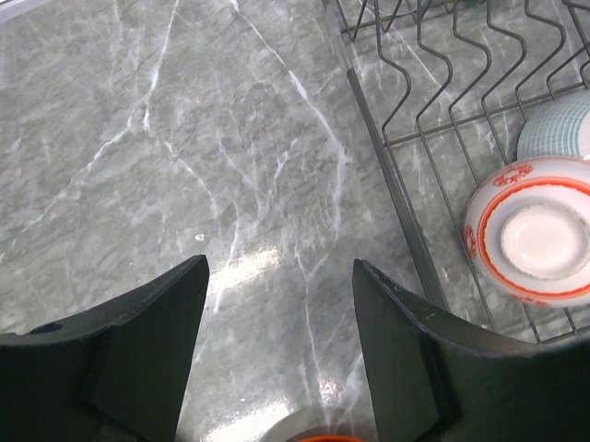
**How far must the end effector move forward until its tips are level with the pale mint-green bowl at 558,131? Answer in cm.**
~14.8 cm

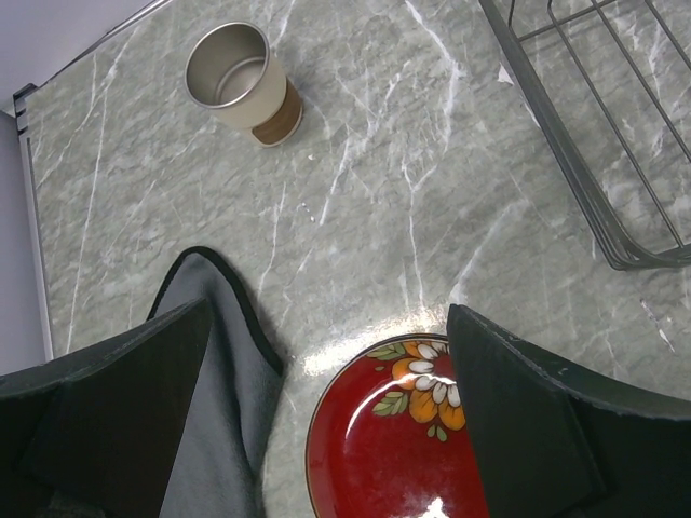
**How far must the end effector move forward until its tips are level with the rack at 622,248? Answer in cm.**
~11.6 cm

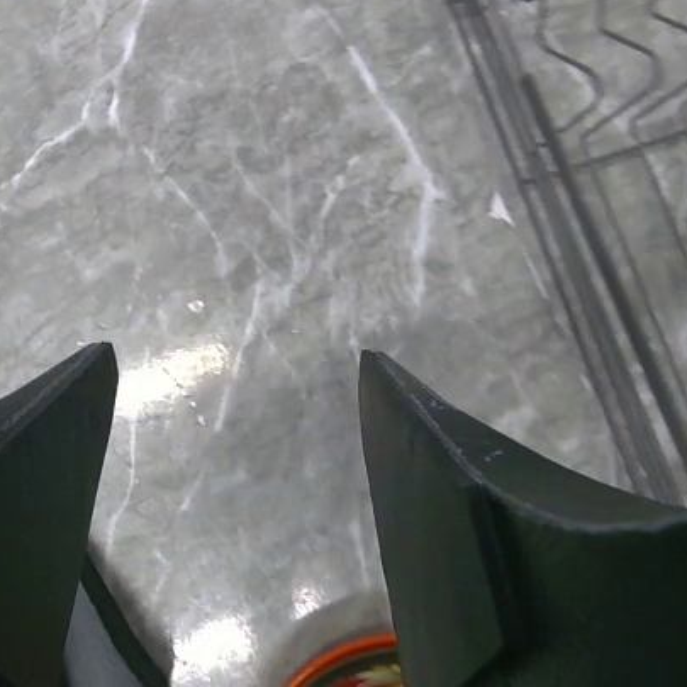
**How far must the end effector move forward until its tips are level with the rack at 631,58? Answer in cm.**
~27.1 cm

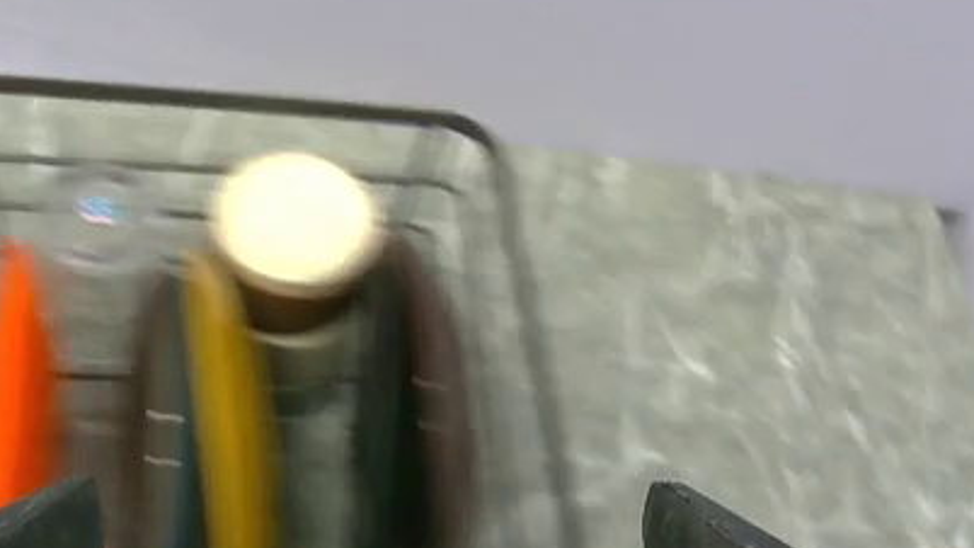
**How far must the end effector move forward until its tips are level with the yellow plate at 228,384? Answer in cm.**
~11.4 cm

